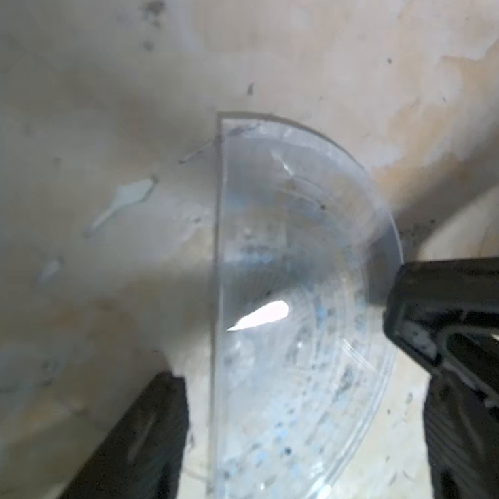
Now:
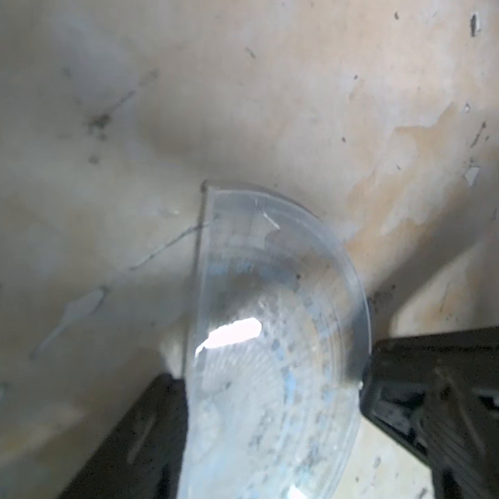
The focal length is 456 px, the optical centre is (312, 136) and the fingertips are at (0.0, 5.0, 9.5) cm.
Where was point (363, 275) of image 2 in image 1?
[402, 204]
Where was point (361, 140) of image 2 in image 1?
[407, 64]
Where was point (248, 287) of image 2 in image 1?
[283, 202]
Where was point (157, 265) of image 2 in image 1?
[203, 162]
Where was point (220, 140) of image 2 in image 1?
[268, 45]
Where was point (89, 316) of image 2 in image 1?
[139, 203]
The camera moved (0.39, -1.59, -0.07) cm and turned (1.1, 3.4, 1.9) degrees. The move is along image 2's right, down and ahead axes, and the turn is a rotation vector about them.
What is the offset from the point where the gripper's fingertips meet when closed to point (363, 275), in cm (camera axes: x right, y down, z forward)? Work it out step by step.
In image 1: (402, 204)
Lens distortion: small
Without the rotation = (402, 204) rotated by (-1.1, -3.4, -1.9) degrees = (377, 210)
Parallax in y = 210 - 275 = -65 px
Pixels from centre = 210 - 136 = 74 px
Depth = (focal length * move down - pixels from centre * move ahead) / parallax = (456 * (-1.59) - 74 * (-0.07)) / (-65) = (-725.04 - (-5.18)) / (-65) = -719.86 / (-65) = 11.1 cm
Right of the camera ~ 1.2 cm
Down from the camera ~ 3.2 cm
From the fingertips = (right, down, depth) - fingertips = (1.2, 3.2, 11.1) - (0.0, 5.0, 9.5) = (1.2, -1.8, 1.6) cm
Between the fingers? no
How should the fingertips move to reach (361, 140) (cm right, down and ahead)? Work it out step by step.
In image 1: (407, 64)
Lens distortion: small
Without the rotation = (407, 64) rotated by (-1.1, -3.4, -1.9) degrees = (377, 71)
Parallax in y = 71 - 140 = -69 px
Pixels from centre = 71 - 136 = -65 px
Depth = (focal length * move down - pixels from centre * move ahead) / parallax = (456 * (-1.59) - (-65) * (-0.07)) / (-69) = (-725.04 - 4.55) / (-69) = -729.59 / (-69) = 10.6 cm
Right of the camera = (x - centre x) * depth / focal length = (361 - 312) * 10.6 / 456 = 1.1 cm
Down from the camera = (y - centre y) * depth / focal length = (140 - 136) * 10.6 / 456 = 0.1 cm
From the fingertips = (right, down, depth) - fingertips = (1.1, 0.1, 10.6) - (0.0, 5.0, 9.5) = (1.1, -4.9, 1.1) cm
Between the fingers? no
